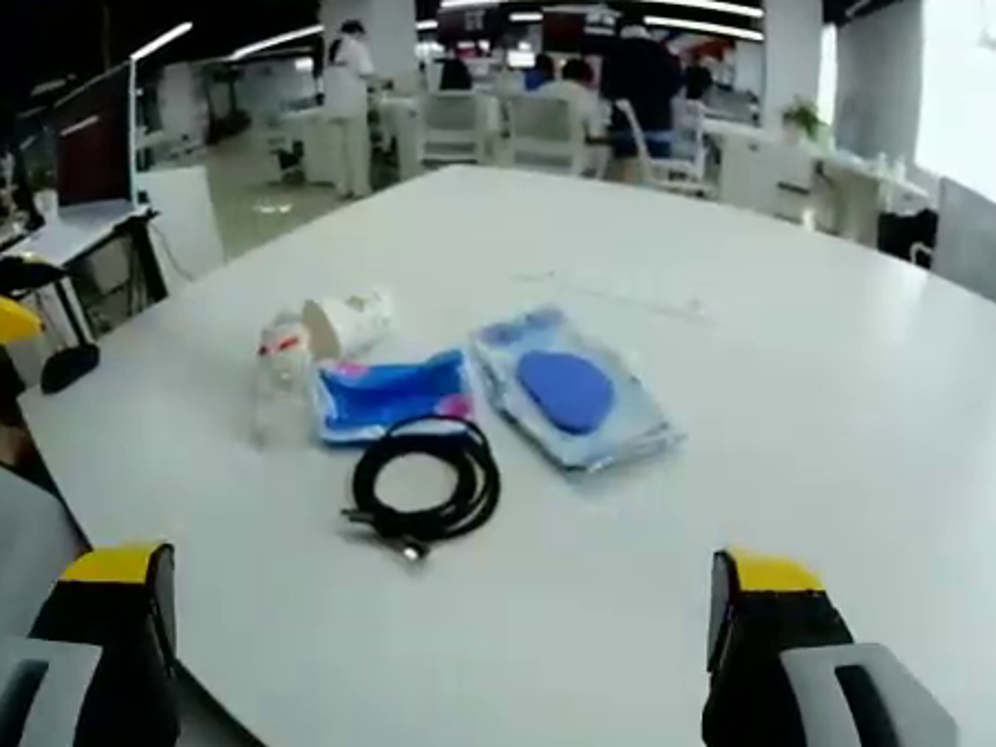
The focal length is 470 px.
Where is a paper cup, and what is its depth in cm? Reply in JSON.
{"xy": [345, 323], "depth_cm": 44.9}
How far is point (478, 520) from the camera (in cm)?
29.9
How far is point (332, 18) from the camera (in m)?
4.747
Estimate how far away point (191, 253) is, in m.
1.954
